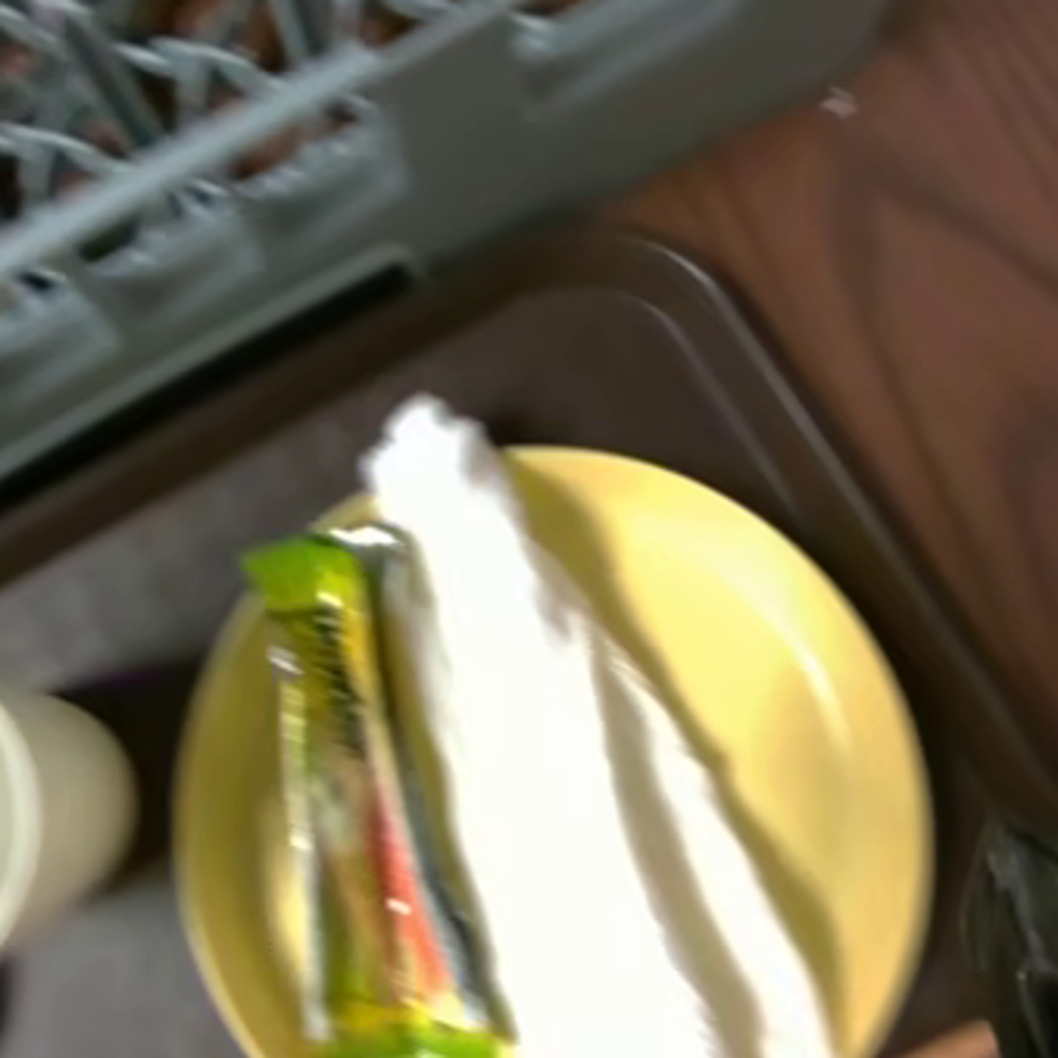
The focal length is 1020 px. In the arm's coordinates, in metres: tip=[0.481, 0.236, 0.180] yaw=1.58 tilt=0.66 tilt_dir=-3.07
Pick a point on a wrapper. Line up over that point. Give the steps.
Wrapper: pixel (369, 803)
Where the gripper would land: (490, 816)
Error right in the image ≈ -0.030 m
Error up in the image ≈ 0.002 m
Image right, in the arm's axes = (cos(yaw), sin(yaw)) = (cos(1.58), sin(1.58)) = (-0.009, 1.000)
Image up, in the arm's axes = (-sin(yaw), cos(yaw)) = (-1.000, -0.009)
Move = error right × image right + error up × image up = -0.030 × (-0.009, 1.000) + 0.002 × (-1.000, -0.009) = (-0.002, -0.030) m
Target = tip + move = (0.481, 0.236) + (-0.002, -0.030) = (0.479, 0.206) m
Distance to move = √((-0.002)² + (-0.030)²) = 0.030 m
Lined up before the move (within 0.02 m)? 0.030 ≥ 0.02, so no
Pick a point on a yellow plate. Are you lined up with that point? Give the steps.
Yellow plate: pixel (778, 691)
Where the gripper would land: (490, 816)
Error right in the image ≈ 0.077 m
Error up in the image ≈ 0.032 m
Image right, in the arm's axes = (cos(yaw), sin(yaw)) = (cos(1.58), sin(1.58)) = (-0.009, 1.000)
Image up, in the arm's axes = (-sin(yaw), cos(yaw)) = (-1.000, -0.009)
Move = error right × image right + error up × image up = 0.077 × (-0.009, 1.000) + 0.032 × (-1.000, -0.009) = (-0.033, 0.077) m
Target = tip + move = (0.481, 0.236) + (-0.033, 0.077) = (0.448, 0.313) m
Distance to move = √((-0.033)² + 0.077²) = 0.084 m
Lined up (within 0.02 m)? 0.084 ≥ 0.02, so no
